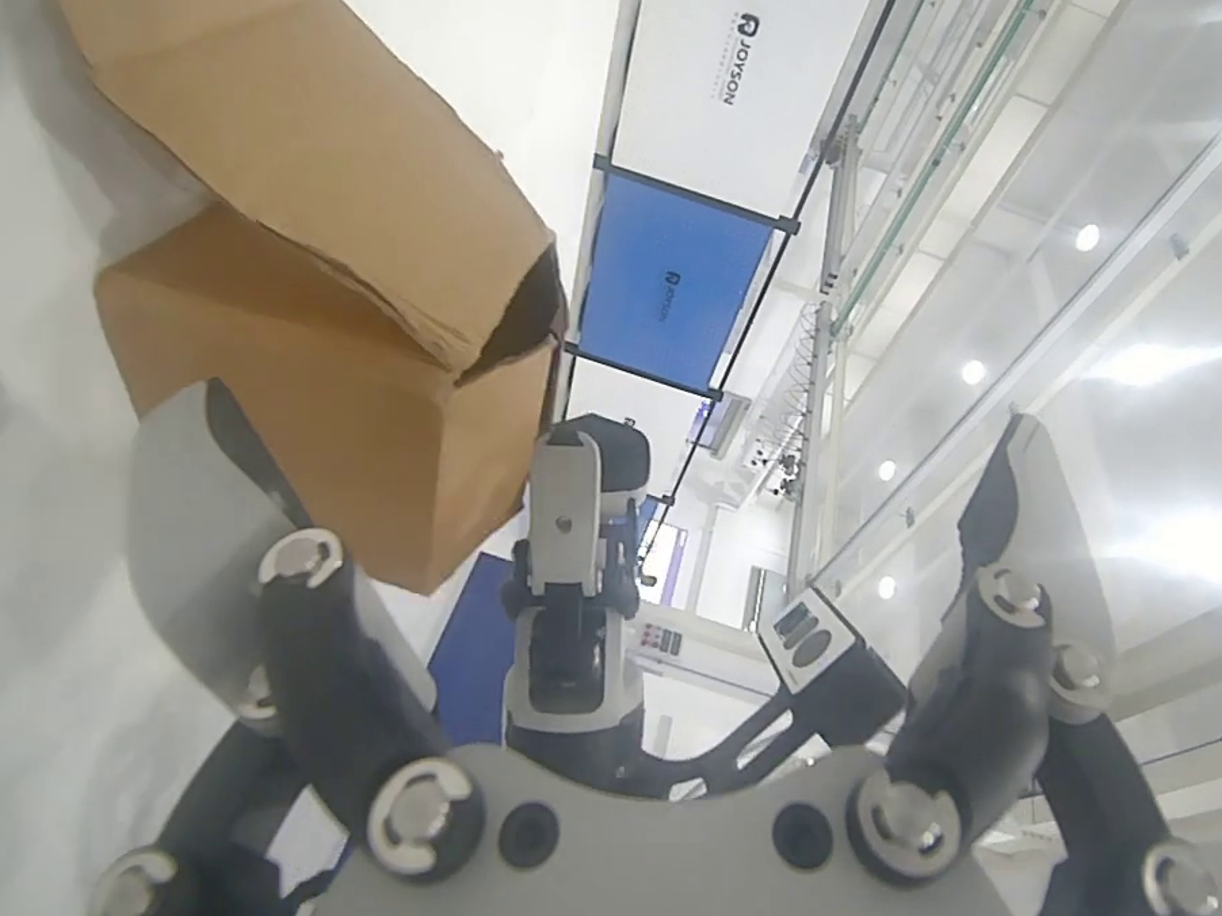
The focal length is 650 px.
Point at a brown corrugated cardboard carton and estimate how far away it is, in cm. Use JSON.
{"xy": [371, 296], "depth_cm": 13.0}
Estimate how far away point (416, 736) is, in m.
0.07
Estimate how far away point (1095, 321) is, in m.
4.62
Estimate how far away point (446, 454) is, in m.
0.15
